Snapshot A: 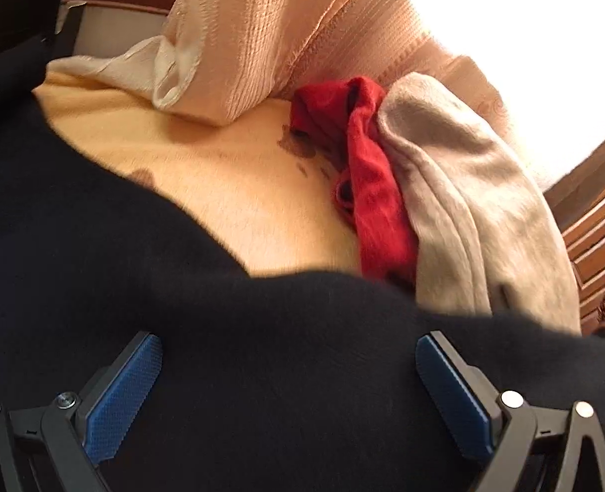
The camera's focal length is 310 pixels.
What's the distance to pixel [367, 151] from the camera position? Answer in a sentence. The distance between the lens and pixel [367, 151] is 18.4 cm.
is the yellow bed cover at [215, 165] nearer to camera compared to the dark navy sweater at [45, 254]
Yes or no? no
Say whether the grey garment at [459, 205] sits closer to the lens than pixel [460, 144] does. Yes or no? yes
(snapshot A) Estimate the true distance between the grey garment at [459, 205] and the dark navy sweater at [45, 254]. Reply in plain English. Straight-line distance, the grey garment at [459, 205] to the dark navy sweater at [45, 254]: 21.4 cm.
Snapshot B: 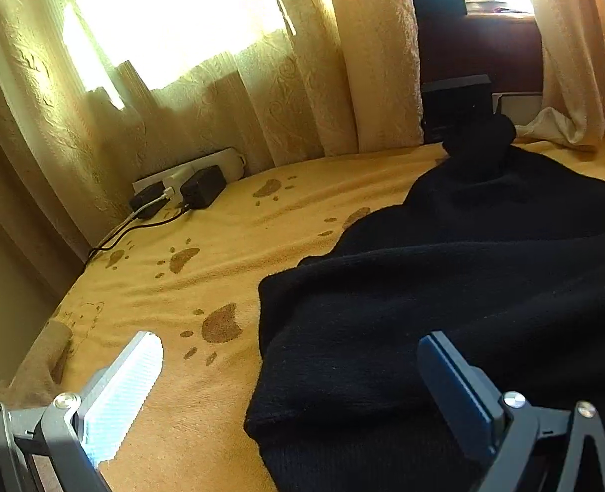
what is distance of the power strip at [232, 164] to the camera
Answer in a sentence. The distance from the camera to the power strip at [232, 164] is 46.9 cm.
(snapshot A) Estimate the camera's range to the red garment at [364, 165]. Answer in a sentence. The red garment at [364, 165] sits 18.1 cm from the camera.
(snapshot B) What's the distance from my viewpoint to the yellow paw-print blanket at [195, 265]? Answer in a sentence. Seen from the camera, the yellow paw-print blanket at [195, 265] lies at a depth of 32.9 cm.
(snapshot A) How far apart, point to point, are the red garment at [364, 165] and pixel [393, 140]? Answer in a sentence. Between the red garment at [364, 165] and pixel [393, 140], the distance is 3.8 cm.
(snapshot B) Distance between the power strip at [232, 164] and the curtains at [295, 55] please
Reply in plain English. Straight-line distance, the power strip at [232, 164] to the curtains at [295, 55]: 22.0 cm.
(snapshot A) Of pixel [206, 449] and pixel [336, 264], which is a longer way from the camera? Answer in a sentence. Of the two, pixel [206, 449] and pixel [336, 264], the farther is pixel [336, 264].
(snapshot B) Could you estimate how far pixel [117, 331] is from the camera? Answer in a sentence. The depth of pixel [117, 331] is 28.4 cm.
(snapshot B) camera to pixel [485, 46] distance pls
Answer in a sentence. The camera depth at pixel [485, 46] is 26.7 cm.
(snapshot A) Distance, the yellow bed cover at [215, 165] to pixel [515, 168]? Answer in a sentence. The distance separating the yellow bed cover at [215, 165] and pixel [515, 168] is roughly 21.8 cm.
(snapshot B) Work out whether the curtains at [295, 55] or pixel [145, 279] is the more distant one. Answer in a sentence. Comparing pixel [145, 279] and the curtains at [295, 55], the more distant object is pixel [145, 279].
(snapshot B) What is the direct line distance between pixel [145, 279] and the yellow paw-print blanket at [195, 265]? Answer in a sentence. As the crow flies, pixel [145, 279] to the yellow paw-print blanket at [195, 265] is 7.8 cm.
